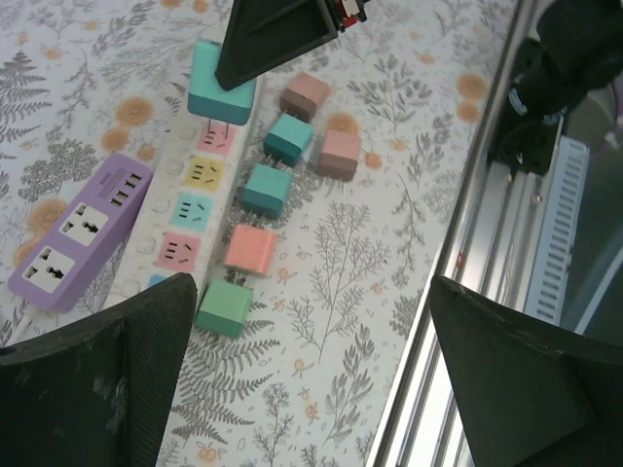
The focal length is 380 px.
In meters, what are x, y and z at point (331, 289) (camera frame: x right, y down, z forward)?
(0.024, 0.055, 0.383)

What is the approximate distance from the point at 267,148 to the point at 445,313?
318 mm

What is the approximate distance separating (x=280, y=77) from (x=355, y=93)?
9.3 centimetres

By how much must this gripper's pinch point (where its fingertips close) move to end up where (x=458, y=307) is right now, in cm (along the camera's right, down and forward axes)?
(4.6, 0.5, -2.9)

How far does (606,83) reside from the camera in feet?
1.235

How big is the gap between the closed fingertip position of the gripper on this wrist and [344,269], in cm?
24.4

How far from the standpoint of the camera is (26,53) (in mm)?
448

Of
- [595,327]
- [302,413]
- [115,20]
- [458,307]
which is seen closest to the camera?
[458,307]

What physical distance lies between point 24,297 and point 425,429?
0.377 m

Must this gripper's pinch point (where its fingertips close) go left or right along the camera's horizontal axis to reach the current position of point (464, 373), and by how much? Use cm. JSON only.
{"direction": "right", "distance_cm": 4.6}

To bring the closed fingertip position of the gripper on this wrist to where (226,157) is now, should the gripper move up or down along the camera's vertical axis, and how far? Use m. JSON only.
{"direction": "up", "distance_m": 0.097}

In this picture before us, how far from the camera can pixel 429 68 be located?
483 mm

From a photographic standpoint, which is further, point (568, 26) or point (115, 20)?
point (115, 20)

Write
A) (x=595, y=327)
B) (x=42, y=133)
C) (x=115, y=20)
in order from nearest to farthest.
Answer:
(x=595, y=327), (x=42, y=133), (x=115, y=20)

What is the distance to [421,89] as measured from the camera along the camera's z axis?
18.59 inches

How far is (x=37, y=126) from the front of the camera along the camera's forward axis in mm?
418

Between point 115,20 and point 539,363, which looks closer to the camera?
point 539,363

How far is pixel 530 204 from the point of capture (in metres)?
0.430

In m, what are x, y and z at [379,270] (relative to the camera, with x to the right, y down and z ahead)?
(0.073, 0.038, 0.392)

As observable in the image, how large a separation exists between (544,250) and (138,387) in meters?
0.435

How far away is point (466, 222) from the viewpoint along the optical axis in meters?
0.418

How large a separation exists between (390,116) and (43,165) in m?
0.392

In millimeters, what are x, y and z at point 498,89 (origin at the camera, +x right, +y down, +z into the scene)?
(243, -183, 480)

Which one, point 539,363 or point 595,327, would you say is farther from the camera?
point 595,327

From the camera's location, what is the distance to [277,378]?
35.2 cm

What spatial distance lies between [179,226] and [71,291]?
0.112 metres

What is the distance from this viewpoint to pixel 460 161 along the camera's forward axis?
1.449 feet
